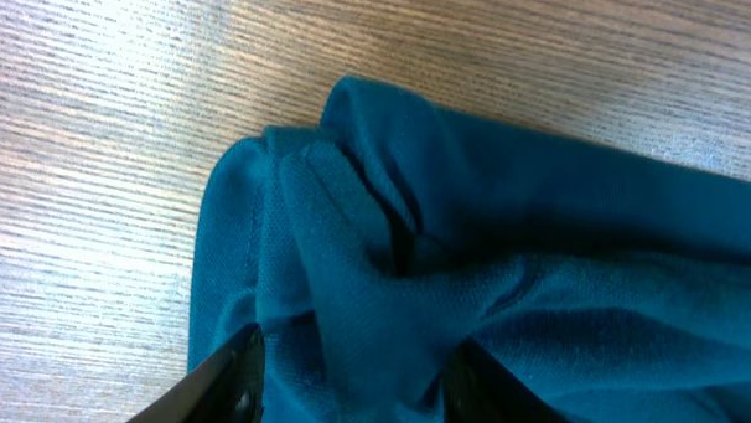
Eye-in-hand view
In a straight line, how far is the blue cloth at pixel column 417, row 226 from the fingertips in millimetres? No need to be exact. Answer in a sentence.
Distance from the claw tips to the blue cloth is estimated at 43 mm.
